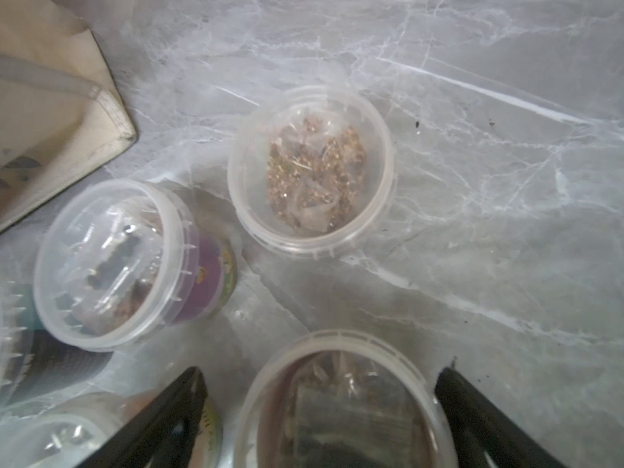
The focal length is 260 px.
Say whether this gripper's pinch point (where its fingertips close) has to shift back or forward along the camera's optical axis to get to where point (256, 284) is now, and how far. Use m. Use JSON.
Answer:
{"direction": "forward", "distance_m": 0.070}

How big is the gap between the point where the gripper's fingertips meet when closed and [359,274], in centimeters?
7.0

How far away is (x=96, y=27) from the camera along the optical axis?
257 mm

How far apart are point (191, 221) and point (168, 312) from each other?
0.037m

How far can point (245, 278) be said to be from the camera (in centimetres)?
16.8

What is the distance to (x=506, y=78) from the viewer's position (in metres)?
0.165

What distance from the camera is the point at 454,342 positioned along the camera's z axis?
13.7cm

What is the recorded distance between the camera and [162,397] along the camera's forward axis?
3.09 inches

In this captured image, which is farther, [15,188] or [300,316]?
[15,188]

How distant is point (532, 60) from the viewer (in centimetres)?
16.4

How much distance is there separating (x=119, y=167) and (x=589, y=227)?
12.34 inches

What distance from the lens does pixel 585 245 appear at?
0.135 m

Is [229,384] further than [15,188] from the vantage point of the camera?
No

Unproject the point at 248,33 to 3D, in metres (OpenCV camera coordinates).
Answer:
(-0.052, -0.154, 0.217)

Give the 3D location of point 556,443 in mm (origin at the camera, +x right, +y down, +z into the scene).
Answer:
(114, 91, 119)

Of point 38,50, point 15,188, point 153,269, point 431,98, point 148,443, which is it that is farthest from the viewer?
point 15,188

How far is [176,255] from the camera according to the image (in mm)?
107

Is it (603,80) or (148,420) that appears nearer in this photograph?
(148,420)

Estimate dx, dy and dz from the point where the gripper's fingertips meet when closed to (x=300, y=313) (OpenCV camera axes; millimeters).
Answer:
(-10, -7, 61)

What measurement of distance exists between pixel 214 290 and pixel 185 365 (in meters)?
0.055

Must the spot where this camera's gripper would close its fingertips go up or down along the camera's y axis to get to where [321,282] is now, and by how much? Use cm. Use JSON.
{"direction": "up", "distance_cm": 2.3}

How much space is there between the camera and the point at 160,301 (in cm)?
10.4

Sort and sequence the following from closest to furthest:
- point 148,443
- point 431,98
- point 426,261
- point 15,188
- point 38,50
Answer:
point 148,443 → point 426,261 → point 431,98 → point 38,50 → point 15,188

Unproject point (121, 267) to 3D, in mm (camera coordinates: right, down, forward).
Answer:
(-83, 14, 117)

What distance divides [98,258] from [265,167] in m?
0.084

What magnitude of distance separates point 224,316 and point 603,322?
0.664ft

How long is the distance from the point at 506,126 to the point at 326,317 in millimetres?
154
